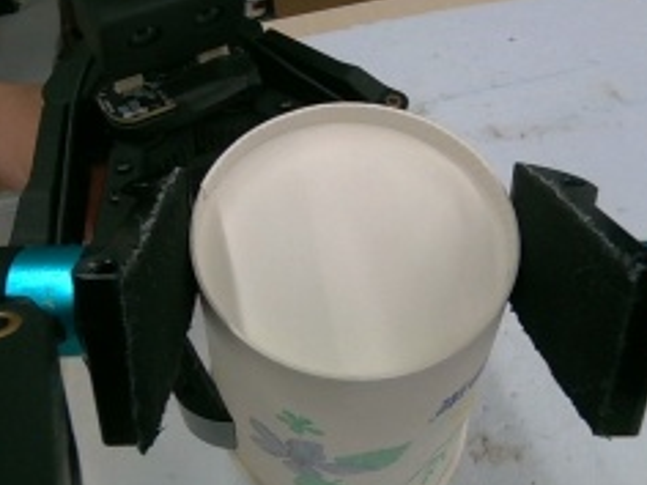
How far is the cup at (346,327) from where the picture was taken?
Roughly 8.6 centimetres.
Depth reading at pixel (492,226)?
Roughly 9.5 centimetres.
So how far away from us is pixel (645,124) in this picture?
Roughly 39.8 centimetres.
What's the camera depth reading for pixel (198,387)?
Roughly 13.3 centimetres.
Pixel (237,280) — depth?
Roughly 9.1 centimetres.
